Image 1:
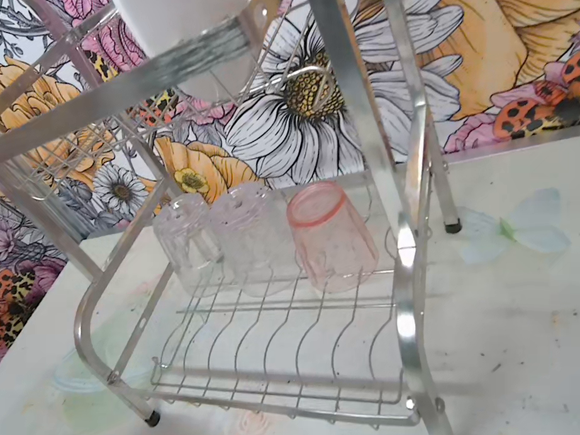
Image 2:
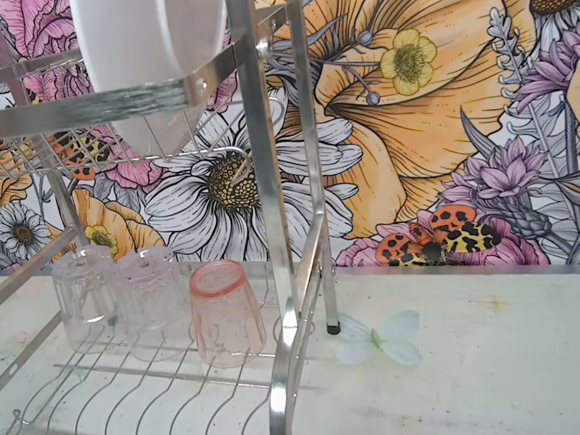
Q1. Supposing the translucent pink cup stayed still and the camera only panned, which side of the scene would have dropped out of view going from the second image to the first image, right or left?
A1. right

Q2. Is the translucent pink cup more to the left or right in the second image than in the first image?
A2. left

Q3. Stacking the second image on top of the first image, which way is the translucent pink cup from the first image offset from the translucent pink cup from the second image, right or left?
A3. right

